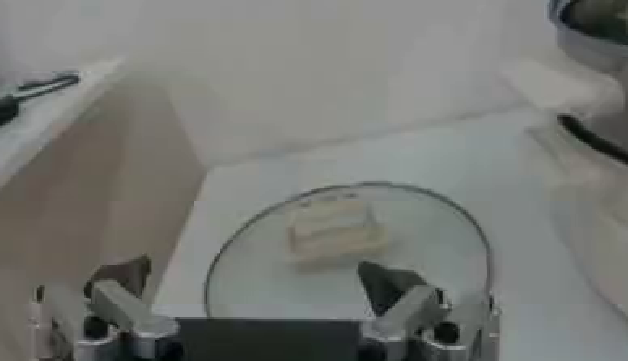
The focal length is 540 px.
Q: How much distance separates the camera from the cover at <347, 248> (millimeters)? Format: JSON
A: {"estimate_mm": 540}
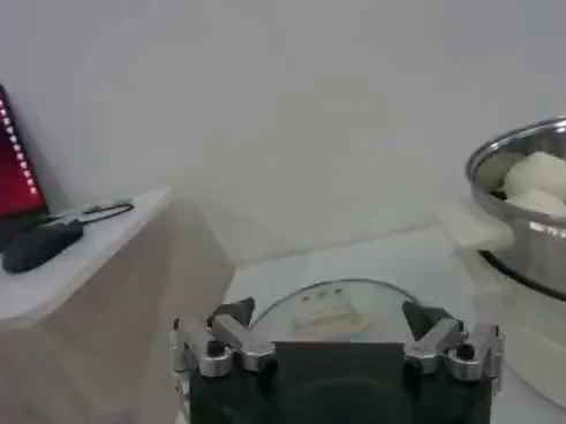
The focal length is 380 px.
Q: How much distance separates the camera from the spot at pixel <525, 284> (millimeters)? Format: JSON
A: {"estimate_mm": 316}
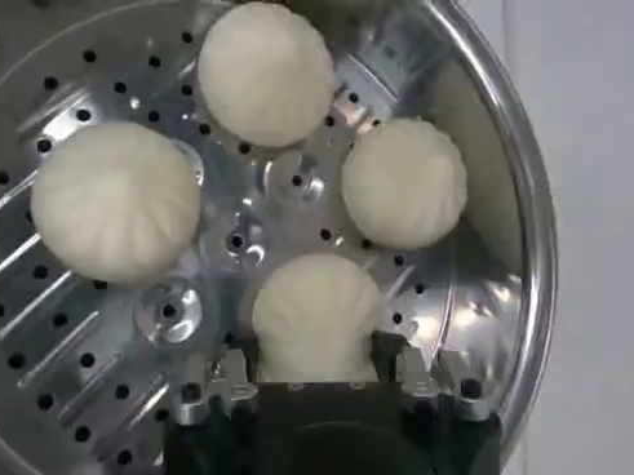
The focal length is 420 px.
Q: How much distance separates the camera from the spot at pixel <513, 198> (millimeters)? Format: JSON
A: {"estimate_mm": 229}
